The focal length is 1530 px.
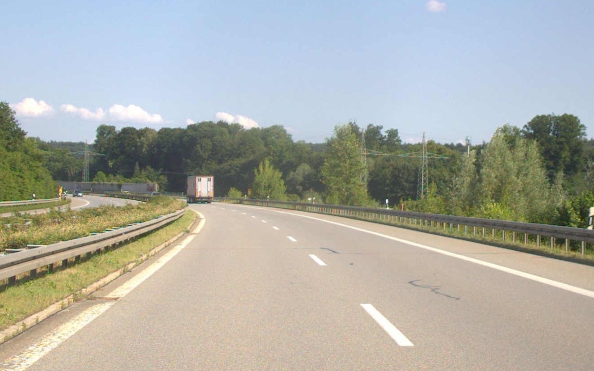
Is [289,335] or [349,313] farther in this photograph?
[349,313]

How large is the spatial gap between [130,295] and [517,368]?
10.6 meters

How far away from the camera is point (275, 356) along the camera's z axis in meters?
14.5

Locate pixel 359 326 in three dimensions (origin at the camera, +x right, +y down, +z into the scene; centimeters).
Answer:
(73, 162, 1779)

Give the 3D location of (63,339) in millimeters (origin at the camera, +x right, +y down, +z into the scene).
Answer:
(-2449, 1609, 15996)

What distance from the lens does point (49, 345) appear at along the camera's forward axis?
50.4 feet

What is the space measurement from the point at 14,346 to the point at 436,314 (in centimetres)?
632

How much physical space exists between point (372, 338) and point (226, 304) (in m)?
5.17

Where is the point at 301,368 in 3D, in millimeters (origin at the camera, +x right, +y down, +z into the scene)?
(36, 1601, 13480)

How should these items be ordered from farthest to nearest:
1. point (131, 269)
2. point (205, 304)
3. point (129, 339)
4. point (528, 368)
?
point (131, 269) → point (205, 304) → point (129, 339) → point (528, 368)

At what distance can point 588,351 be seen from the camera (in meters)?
15.1

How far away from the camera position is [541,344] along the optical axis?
15.8 metres

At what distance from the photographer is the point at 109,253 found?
3123cm

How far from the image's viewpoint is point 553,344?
15723 millimetres

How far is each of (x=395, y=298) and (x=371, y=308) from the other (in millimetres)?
1819

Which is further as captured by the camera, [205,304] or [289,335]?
[205,304]

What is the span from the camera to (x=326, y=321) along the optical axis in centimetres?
1856

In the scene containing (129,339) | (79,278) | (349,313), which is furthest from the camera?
(79,278)

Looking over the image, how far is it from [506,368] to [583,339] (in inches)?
118

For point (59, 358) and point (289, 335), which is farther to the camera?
point (289, 335)

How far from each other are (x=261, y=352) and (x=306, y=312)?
5075 millimetres

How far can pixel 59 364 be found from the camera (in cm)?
1355

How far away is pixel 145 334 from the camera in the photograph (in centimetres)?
1668
